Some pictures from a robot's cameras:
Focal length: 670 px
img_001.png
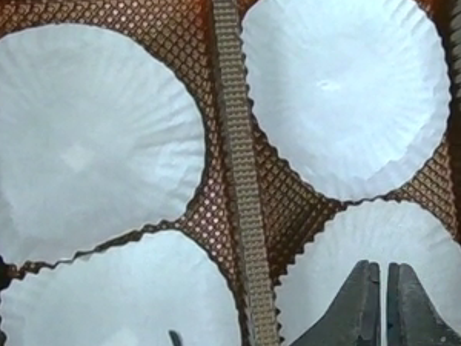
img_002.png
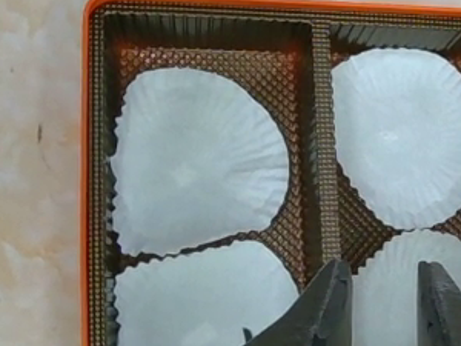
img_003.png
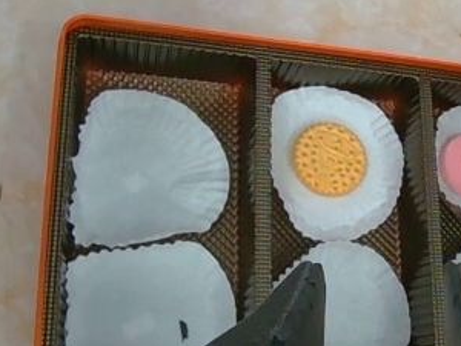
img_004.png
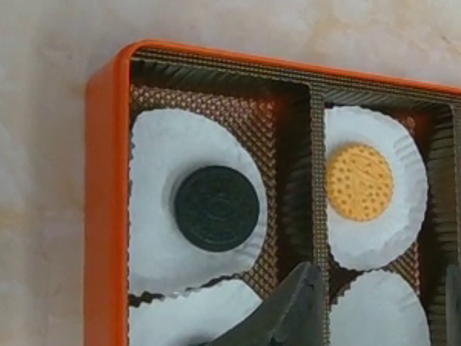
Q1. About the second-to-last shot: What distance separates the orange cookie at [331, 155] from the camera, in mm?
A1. 419

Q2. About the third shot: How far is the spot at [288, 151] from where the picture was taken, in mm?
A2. 420

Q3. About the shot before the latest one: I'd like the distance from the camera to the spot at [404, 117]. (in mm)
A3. 424

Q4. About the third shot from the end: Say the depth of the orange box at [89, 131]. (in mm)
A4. 311

